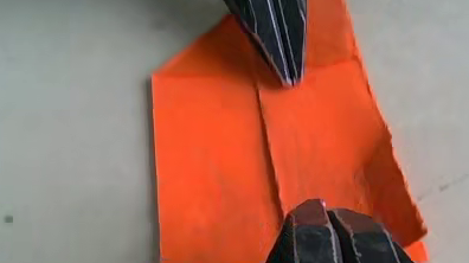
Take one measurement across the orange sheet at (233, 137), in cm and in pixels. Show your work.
Real size ≈ 7.3 cm
Endpoints: (157, 164), (370, 90)
Size in the image = √((370 − 157)² + (164 − 90)²) = 225 px
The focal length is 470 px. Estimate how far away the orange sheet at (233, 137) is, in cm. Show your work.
Distance = focal length × real size / size in the image = 470 × 7.3 / 225 = 15.2 cm
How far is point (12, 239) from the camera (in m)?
0.132
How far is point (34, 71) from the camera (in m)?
0.162
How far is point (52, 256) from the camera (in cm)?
13.1
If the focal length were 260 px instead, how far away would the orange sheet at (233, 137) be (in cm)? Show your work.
Distance = focal length × real size / size in the image = 260 × 7.3 / 225 = 8.4 cm
